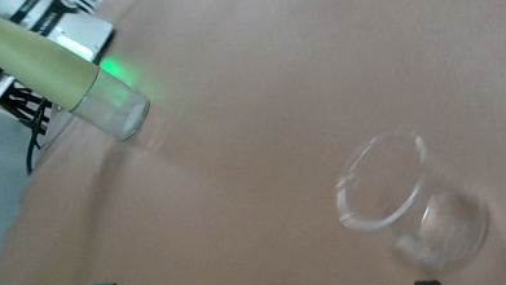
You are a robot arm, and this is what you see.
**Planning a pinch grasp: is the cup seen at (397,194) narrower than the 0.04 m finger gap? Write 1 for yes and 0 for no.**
0

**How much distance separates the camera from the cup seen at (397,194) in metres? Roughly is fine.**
0.29

